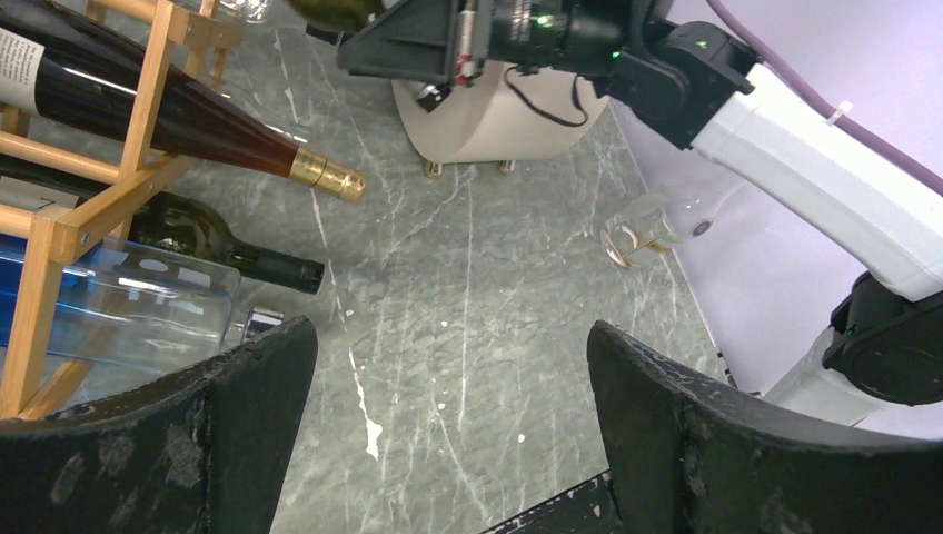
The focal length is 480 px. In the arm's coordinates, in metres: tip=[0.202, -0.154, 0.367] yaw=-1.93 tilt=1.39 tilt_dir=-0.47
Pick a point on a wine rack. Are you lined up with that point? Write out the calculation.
Wine rack: pixel (60, 234)
Spot straight below the gripper: (267, 447)
Gap right in the image ≈ -0.136 m
Gap up in the image ≈ 0.059 m
Image right, in the arm's axes = (cos(yaw), sin(yaw)) = (cos(-1.93), sin(-1.93)) = (-0.352, -0.936)
Image up, in the arm's axes = (-sin(yaw), cos(yaw)) = (0.936, -0.352)
Move = gap right × image right + gap up × image up = -0.136 × (-0.352, -0.936) + 0.059 × (0.936, -0.352) = (0.103, 0.107) m
Target = tip + move = (0.202, -0.154) + (0.103, 0.107) = (0.305, -0.047) m
Length of the move = √(0.103² + 0.107²) = 0.149 m
Lined up (within 0.02 m)? 0.149 ≥ 0.02, so no
